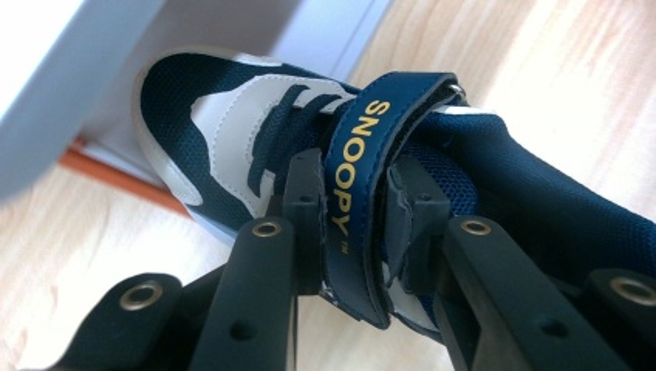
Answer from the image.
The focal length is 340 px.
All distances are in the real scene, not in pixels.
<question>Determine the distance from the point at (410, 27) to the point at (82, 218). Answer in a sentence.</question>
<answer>The 3D distance between the point at (410, 27) and the point at (82, 218) comes to 265 millimetres.</answer>
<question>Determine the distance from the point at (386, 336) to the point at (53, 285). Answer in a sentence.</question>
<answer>The 3D distance between the point at (386, 336) and the point at (53, 285) comes to 225 millimetres.</answer>
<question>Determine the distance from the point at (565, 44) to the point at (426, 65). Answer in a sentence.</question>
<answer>The 3D distance between the point at (565, 44) and the point at (426, 65) comes to 91 millimetres.</answer>
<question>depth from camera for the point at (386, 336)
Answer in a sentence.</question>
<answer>Along the camera's viewing axis, the point at (386, 336) is 200 millimetres out.</answer>
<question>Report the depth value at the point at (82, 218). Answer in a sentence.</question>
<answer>From the viewpoint of this photo, the point at (82, 218) is 234 millimetres away.</answer>
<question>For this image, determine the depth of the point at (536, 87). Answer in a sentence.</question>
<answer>Along the camera's viewing axis, the point at (536, 87) is 216 millimetres out.</answer>
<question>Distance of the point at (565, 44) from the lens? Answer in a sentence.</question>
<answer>Relative to the camera, the point at (565, 44) sits at a depth of 219 millimetres.</answer>
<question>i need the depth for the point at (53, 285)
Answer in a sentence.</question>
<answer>From the look of it, the point at (53, 285) is 228 millimetres from the camera.</answer>
